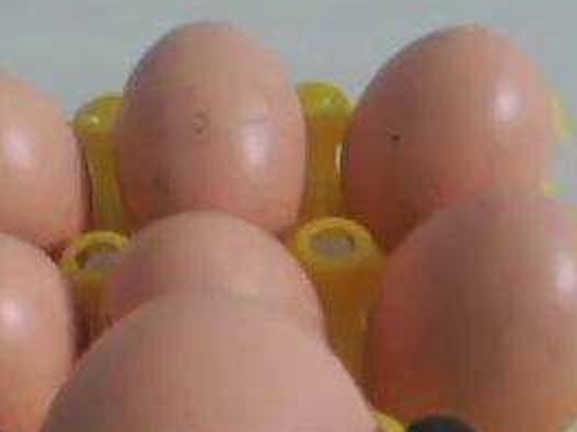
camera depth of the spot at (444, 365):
189 mm
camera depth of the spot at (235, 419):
101 mm
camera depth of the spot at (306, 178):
228 mm
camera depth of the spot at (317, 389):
108 mm
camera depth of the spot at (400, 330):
198 mm
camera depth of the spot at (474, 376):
184 mm
